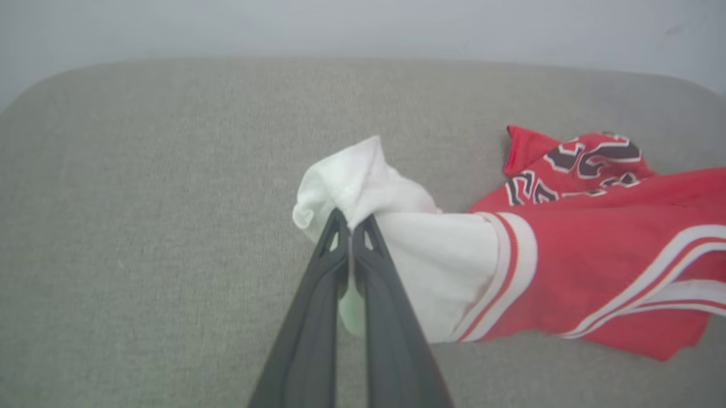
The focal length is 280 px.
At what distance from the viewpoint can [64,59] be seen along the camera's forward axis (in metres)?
0.444

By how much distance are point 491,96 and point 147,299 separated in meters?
0.387

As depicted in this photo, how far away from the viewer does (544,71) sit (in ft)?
1.281

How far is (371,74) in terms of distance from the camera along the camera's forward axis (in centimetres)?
33.7

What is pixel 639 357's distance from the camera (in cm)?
19.2

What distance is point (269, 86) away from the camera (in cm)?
30.7

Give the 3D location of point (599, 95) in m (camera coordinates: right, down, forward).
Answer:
(0.334, -0.138, 0.369)

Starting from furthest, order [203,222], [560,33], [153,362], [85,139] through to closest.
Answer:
[560,33], [85,139], [203,222], [153,362]

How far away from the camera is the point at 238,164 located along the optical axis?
23.9 centimetres

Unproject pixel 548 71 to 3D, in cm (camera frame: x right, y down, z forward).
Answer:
(27.6, -18.2, 39.4)

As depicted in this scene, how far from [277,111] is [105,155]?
0.157 m

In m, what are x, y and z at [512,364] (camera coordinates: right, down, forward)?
(0.103, 0.115, 0.181)

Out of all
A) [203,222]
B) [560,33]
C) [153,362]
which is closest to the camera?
[153,362]

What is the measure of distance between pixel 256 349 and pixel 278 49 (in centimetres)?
48.3

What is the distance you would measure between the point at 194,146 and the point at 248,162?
5.4 cm

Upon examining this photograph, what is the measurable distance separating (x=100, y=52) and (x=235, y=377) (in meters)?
0.580

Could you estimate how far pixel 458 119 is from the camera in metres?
0.300

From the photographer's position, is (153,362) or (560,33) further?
(560,33)

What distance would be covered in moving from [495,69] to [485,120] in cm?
12.5

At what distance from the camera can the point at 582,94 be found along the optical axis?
363mm

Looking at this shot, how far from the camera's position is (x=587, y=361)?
0.187 metres

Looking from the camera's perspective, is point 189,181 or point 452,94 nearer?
point 189,181

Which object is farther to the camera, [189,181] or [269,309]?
[189,181]
